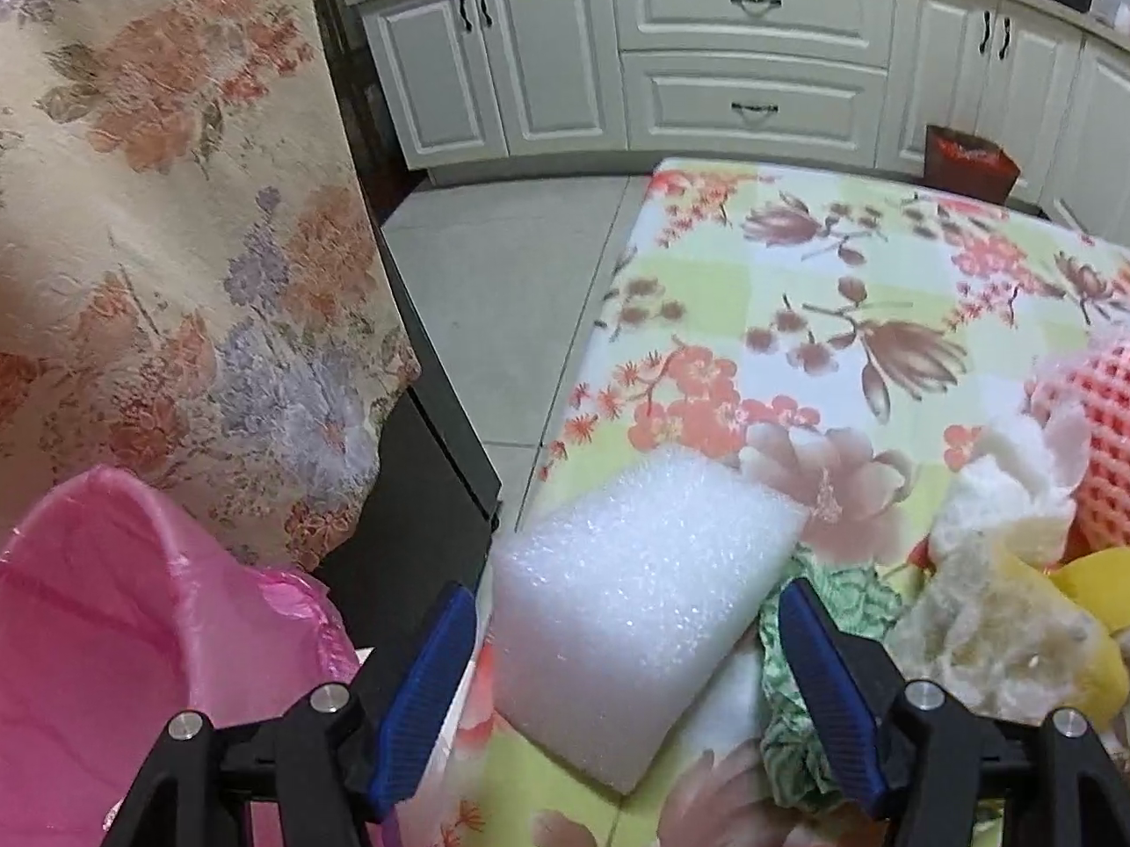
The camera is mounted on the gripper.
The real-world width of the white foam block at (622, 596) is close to 5.8 cm.
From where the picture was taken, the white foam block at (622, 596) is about 11.8 cm away.
